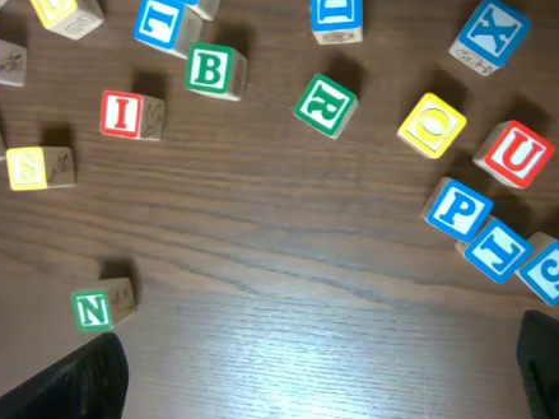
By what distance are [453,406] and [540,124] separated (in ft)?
0.668

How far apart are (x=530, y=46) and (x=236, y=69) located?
189 millimetres

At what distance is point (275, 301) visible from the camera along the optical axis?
30.9 cm

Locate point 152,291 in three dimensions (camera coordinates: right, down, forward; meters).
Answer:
(-0.099, 0.064, 0.332)

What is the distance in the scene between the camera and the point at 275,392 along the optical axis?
0.318m

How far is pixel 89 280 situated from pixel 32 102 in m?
0.148

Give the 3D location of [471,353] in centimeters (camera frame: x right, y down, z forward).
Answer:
(13.5, 10.1, 28.0)

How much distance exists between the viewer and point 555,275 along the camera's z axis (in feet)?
0.765

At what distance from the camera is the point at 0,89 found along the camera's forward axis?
34.1cm

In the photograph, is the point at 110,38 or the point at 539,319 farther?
the point at 110,38

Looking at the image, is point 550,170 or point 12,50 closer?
point 550,170

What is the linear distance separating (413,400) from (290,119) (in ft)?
0.723

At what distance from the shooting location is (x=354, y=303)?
29.5cm

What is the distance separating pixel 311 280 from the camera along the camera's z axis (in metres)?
0.300

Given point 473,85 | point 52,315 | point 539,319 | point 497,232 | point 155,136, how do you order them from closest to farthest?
point 539,319, point 497,232, point 473,85, point 155,136, point 52,315

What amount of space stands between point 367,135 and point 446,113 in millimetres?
57

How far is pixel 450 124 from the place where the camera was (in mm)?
237

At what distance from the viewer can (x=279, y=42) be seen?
0.285m

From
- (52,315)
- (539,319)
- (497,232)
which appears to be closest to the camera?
(539,319)

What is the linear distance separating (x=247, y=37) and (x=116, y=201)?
0.159m

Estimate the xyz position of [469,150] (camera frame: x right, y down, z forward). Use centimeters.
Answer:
(12.6, -3.9, 26.4)

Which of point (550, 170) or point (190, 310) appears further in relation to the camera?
point (190, 310)

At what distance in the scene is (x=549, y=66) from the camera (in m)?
0.247
